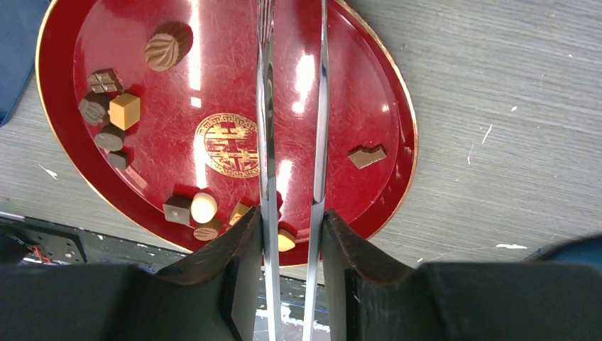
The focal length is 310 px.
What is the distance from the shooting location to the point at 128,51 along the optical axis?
22.8 cm

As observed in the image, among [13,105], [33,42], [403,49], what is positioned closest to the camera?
[403,49]

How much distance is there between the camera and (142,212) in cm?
33.5

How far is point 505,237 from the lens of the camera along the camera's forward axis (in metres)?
0.31

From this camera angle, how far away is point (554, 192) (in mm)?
262

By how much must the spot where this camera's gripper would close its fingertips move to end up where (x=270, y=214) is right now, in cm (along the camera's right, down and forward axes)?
(-0.8, -0.1, -2.1)

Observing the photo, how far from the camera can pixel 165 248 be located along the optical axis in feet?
1.34

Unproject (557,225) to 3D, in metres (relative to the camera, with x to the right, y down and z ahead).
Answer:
(0.246, 0.048, 0.287)

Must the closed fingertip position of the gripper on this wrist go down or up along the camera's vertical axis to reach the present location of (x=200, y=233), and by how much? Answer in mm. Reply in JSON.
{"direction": "down", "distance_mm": 48}

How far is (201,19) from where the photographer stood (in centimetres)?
20.6

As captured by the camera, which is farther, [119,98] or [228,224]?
[228,224]

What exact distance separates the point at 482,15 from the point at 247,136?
18.6cm

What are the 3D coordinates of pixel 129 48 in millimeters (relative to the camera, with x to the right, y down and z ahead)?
(-125, -93, 226)

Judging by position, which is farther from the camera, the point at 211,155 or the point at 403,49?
the point at 211,155

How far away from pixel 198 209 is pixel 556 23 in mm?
319

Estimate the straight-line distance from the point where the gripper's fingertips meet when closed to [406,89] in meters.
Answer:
0.11

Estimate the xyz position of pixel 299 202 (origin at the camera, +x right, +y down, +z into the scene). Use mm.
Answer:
(3, 29, 310)

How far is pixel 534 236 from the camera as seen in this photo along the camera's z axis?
0.984 feet

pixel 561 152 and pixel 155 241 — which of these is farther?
pixel 155 241

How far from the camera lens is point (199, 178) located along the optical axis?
1.000 feet

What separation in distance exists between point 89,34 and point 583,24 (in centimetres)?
32.5

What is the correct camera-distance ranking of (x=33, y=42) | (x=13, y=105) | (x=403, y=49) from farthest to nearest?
(x=13, y=105), (x=33, y=42), (x=403, y=49)

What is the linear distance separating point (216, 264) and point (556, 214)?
32.7cm

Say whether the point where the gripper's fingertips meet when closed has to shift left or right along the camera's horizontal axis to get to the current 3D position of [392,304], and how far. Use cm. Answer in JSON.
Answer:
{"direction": "right", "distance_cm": 1.6}

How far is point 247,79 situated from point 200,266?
181 mm

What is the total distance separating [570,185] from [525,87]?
111 mm

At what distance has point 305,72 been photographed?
0.22m
